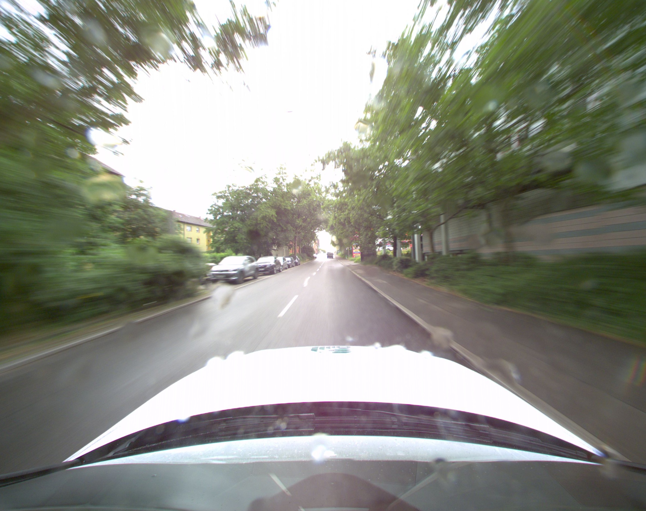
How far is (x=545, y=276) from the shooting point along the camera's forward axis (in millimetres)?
5170

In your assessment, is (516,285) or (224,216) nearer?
(516,285)

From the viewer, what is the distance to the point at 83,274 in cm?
450

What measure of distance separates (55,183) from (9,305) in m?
2.75

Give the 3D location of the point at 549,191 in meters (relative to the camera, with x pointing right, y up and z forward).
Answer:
(13.03, 3.62, 14.16)

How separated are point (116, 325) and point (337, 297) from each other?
6090 millimetres

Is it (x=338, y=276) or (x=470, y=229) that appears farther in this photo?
(x=470, y=229)

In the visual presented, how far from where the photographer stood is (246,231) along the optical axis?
114 feet

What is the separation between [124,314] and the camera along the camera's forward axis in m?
6.01

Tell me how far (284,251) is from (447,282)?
53.8 m

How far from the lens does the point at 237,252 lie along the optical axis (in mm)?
36594

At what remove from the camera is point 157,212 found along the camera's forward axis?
27.1 metres

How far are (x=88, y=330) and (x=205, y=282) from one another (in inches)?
271

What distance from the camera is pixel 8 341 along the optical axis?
395cm

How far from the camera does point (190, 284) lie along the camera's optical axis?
951 centimetres

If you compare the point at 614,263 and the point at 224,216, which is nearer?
the point at 614,263

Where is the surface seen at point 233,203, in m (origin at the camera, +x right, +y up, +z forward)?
(-14.25, 7.47, 36.53)

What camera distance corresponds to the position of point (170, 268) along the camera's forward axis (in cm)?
703

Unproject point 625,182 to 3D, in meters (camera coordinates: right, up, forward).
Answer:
(10.15, 2.41, 8.24)

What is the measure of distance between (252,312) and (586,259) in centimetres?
768

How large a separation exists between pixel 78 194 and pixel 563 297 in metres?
10.3

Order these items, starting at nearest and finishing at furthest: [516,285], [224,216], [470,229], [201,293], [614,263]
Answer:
[614,263] → [516,285] → [201,293] → [470,229] → [224,216]

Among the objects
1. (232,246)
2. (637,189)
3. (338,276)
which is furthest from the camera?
(232,246)
